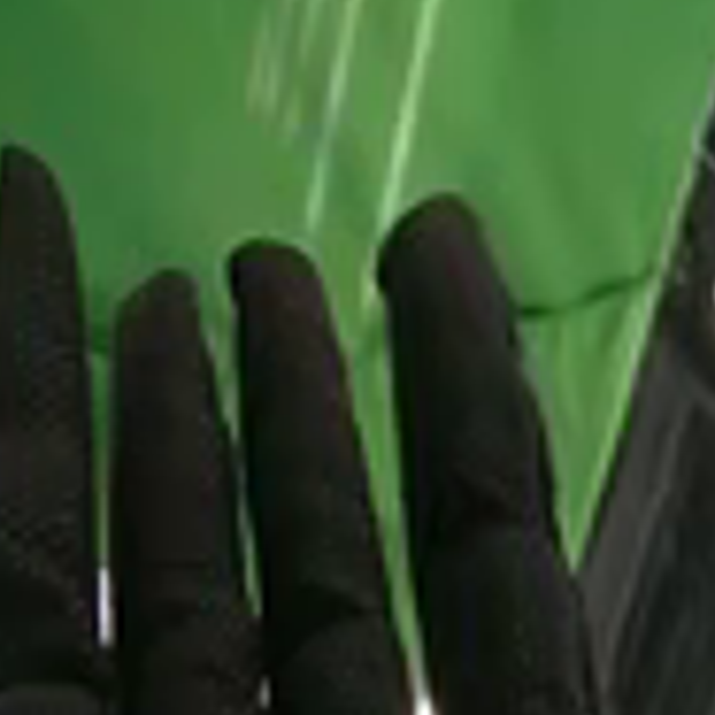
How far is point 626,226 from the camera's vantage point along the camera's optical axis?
4.920ft

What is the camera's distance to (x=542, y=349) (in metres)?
1.525

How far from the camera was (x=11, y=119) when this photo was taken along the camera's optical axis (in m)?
1.321

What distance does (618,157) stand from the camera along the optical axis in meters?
1.478

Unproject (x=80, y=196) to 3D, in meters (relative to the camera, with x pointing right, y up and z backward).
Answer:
(-0.445, 0.146, -1.357)

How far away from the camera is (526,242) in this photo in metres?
1.483

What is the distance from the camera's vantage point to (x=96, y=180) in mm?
1358

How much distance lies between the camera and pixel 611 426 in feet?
5.184

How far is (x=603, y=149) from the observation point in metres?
1.473

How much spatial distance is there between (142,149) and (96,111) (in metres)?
0.079

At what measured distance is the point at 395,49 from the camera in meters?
1.397

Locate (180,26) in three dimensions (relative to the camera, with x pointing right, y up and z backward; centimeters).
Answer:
(-27.9, 29.1, -133.8)

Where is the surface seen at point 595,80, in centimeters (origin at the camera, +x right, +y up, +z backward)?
(38.0, 25.2, -145.1)
